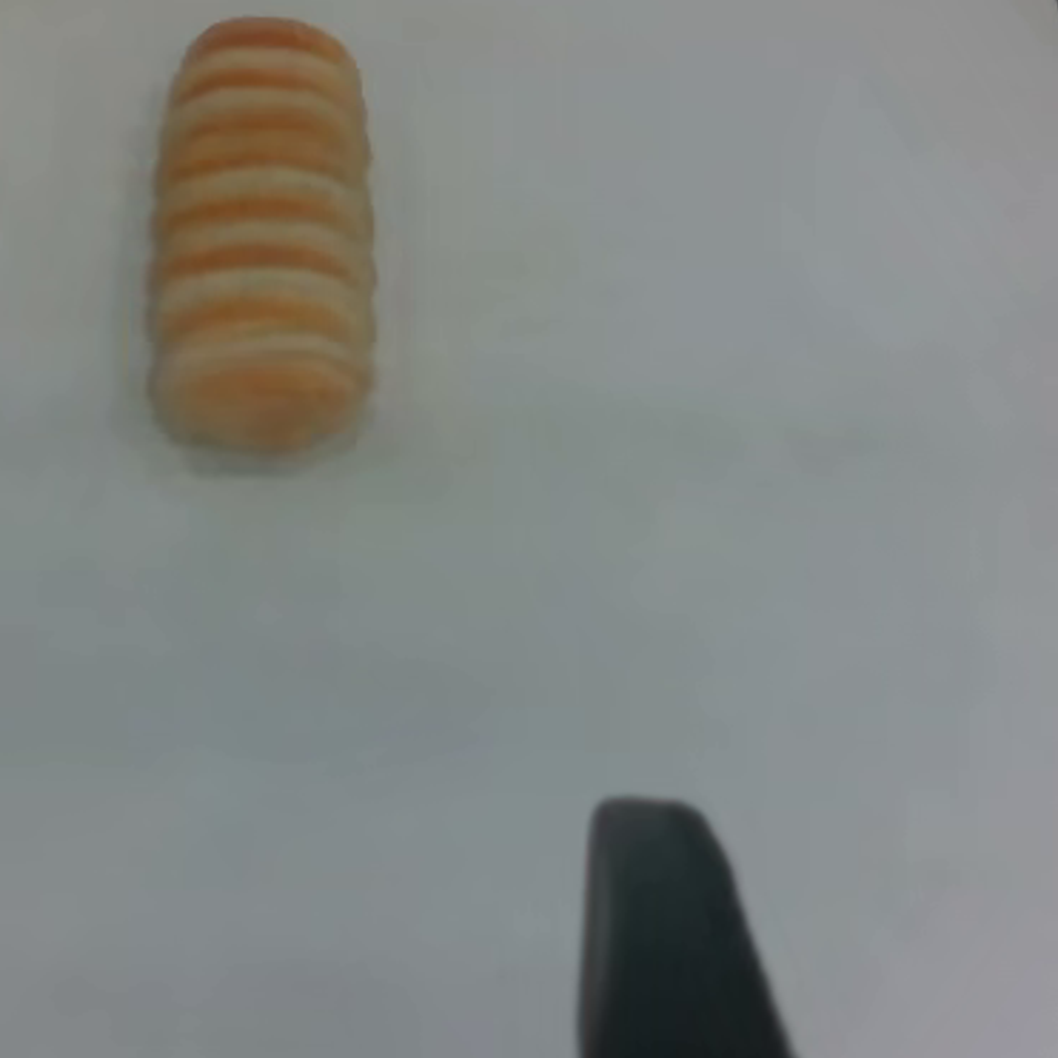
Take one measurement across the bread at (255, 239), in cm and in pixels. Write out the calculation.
Actual span: about 6.3 cm
Edges: (152, 239), (375, 239)
Span in the image = 375 - 152 = 223 px
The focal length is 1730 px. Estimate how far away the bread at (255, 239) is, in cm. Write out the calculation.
Distance from the camera = focal length * actual span / span in the image = 1730 * 6.3 / 223 = 48.9 cm
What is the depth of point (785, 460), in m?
0.494
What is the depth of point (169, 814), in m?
0.430
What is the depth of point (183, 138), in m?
0.500
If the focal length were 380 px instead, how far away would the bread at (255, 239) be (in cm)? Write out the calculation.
Distance from the camera = focal length * actual span / span in the image = 380 * 6.3 / 223 = 10.7 cm
